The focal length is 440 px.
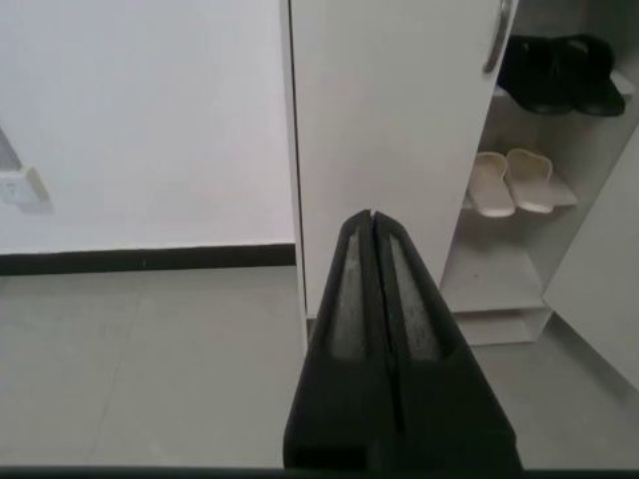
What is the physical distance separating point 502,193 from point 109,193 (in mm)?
823

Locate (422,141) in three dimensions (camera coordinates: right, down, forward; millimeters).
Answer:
(140, -133, 588)

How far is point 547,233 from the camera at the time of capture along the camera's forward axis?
0.900m

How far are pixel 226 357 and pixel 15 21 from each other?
727 millimetres

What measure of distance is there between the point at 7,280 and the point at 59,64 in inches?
24.46

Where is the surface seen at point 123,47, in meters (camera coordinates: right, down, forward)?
(-0.342, -0.336, 0.777)

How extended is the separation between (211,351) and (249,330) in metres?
0.096

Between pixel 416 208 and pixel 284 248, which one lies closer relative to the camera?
pixel 416 208

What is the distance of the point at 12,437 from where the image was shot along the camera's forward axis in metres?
0.874

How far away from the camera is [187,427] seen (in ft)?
2.858

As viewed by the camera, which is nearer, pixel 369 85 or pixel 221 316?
pixel 369 85

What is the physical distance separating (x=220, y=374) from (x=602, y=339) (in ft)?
2.501

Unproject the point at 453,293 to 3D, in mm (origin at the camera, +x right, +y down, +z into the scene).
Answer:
(285, 114, 917)

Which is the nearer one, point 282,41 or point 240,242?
point 282,41

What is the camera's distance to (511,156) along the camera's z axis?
0.828m

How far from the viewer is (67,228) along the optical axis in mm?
1054

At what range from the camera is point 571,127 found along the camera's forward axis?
80.4 cm

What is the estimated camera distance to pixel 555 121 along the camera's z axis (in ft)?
2.792

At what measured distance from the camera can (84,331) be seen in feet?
3.372

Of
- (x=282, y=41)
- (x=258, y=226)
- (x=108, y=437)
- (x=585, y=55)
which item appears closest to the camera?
(x=282, y=41)

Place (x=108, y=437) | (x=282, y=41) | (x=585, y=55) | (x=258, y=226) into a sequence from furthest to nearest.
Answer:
1. (x=258, y=226)
2. (x=108, y=437)
3. (x=585, y=55)
4. (x=282, y=41)

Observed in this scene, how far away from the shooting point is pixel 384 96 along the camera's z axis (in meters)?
0.535

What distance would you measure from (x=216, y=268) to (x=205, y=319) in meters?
0.154
